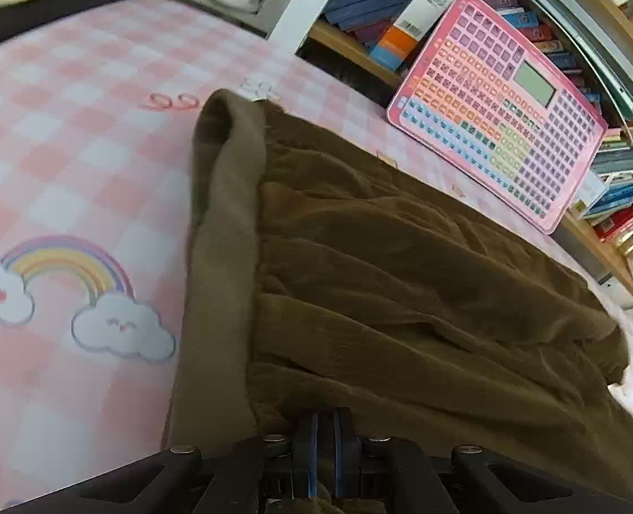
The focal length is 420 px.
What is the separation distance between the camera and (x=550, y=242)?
56.1cm

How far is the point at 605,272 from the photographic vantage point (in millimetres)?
623

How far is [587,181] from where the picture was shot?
0.567 m

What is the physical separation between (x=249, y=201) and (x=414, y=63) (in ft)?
1.176

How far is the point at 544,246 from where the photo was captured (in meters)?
0.523

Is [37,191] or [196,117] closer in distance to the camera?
[37,191]

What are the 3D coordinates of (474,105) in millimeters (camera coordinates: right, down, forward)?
(195, -197, 480)

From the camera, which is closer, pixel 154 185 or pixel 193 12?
pixel 154 185

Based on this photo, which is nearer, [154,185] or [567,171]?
[154,185]

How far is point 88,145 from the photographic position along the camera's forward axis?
8.40 inches

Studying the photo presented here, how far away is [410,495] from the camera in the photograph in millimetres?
69

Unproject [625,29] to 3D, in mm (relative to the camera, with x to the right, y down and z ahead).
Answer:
(391, -318, 376)

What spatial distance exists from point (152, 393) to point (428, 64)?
463mm

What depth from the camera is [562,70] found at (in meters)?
0.493

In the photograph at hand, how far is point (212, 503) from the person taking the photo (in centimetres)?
6.6

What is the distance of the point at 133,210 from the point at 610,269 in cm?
74.3

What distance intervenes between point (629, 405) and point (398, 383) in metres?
0.431

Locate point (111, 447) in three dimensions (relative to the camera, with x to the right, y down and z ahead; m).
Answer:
(-0.074, 0.065, 0.124)

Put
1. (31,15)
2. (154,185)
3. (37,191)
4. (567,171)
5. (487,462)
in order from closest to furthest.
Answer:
(487,462), (37,191), (154,185), (31,15), (567,171)

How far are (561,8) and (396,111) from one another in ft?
1.152

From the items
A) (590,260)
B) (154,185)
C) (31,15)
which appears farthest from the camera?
(590,260)

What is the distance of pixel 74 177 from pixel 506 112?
496mm

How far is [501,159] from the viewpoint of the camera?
509 mm
